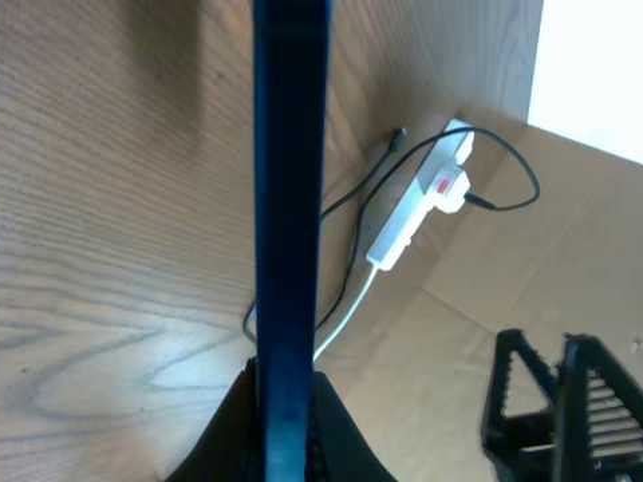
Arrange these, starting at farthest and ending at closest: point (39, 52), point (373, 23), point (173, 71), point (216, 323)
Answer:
point (216, 323) > point (373, 23) > point (173, 71) > point (39, 52)

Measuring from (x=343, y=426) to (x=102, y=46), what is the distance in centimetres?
17.1

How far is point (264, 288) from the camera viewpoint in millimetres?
62

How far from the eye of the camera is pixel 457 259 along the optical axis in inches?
37.52

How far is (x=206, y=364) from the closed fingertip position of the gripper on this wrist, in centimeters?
31.4

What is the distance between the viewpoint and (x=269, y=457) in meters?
0.071

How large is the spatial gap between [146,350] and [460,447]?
770 millimetres

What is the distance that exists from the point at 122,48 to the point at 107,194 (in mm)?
69

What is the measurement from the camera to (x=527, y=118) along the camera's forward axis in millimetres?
949

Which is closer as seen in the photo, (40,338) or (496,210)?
(40,338)

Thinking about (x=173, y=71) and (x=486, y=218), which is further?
(x=486, y=218)

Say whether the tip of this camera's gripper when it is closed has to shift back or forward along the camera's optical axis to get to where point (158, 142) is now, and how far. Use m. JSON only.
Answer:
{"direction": "forward", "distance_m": 0.120}

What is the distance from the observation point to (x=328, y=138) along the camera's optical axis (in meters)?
0.347

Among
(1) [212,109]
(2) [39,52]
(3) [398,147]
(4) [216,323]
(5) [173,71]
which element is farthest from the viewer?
(3) [398,147]

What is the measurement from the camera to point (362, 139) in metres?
0.395

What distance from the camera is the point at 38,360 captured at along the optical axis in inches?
8.79

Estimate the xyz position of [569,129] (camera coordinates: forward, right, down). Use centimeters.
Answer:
(89.4, 48.7, -22.1)

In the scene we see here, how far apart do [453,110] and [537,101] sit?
41.6cm

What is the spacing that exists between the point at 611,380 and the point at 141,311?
0.258m

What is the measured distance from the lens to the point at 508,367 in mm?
318

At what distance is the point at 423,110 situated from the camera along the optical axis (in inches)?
18.70

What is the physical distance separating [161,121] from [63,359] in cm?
14.8

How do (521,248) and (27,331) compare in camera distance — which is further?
(521,248)

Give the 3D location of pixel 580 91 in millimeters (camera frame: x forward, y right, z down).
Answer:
(770, 437, -254)

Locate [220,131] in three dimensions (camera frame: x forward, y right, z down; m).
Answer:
(0.246, -0.058, -0.063)

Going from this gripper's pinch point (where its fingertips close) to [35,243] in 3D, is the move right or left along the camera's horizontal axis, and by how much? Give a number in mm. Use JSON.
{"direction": "left", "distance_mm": 121}

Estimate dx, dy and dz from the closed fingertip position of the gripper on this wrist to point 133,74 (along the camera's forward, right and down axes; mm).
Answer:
(89, -74, -107)
